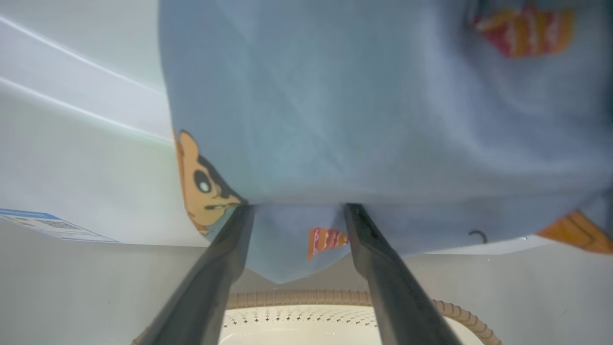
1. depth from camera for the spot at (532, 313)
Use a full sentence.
The spot at (532, 313) is at a depth of 0.327 metres.
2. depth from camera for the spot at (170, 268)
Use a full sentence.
The spot at (170, 268) is at a depth of 0.303 metres.
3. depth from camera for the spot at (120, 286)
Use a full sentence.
The spot at (120, 286) is at a depth of 0.287 metres.
